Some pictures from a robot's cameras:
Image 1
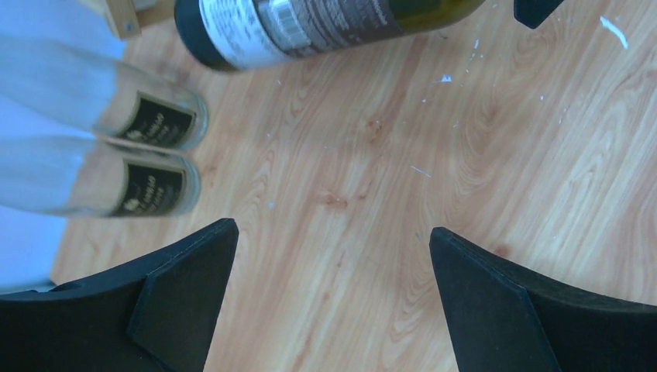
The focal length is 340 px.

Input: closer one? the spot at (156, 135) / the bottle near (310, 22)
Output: The bottle near (310, 22).
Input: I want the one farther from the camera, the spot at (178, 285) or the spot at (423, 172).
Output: The spot at (423, 172).
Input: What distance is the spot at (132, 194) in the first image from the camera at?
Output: 348 mm.
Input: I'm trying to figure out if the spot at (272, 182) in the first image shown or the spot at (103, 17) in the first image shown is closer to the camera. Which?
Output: The spot at (103, 17) in the first image shown.
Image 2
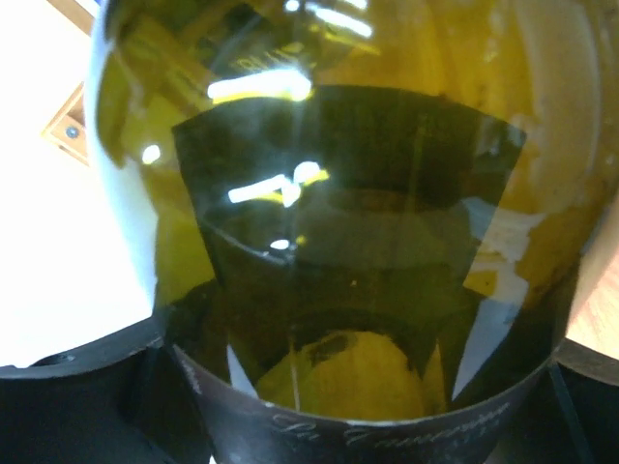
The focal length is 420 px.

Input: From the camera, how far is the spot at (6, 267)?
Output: 546 mm.
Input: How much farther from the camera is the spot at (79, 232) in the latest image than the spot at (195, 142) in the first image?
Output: 151 mm.
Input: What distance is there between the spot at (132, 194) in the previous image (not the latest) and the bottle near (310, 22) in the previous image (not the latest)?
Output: 276 mm.
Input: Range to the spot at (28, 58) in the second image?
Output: 557 mm.
